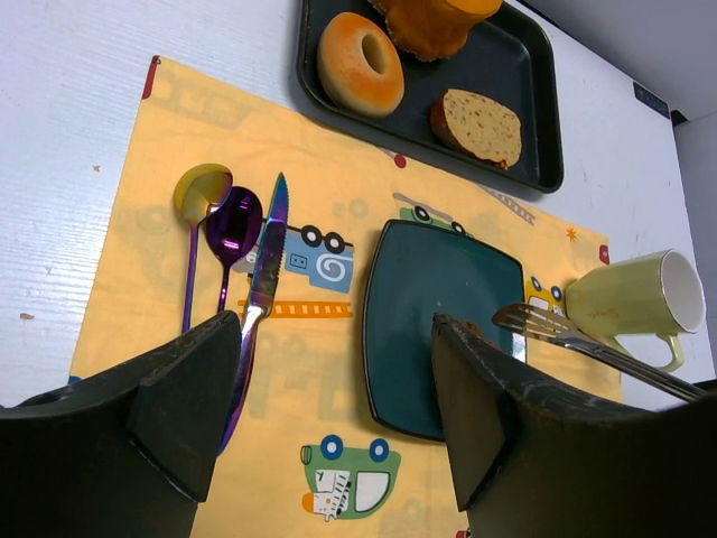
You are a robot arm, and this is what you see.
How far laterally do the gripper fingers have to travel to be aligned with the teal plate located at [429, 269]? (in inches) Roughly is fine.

Right 3 inches.

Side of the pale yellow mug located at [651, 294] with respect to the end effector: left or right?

Right.

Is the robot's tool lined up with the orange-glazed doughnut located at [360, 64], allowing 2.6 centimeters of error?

Nope.

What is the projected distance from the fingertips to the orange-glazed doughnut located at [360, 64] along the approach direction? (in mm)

~293 millimeters.

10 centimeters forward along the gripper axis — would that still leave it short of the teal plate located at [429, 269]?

Yep.

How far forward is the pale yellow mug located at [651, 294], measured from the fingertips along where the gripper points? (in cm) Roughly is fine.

~16 centimeters.

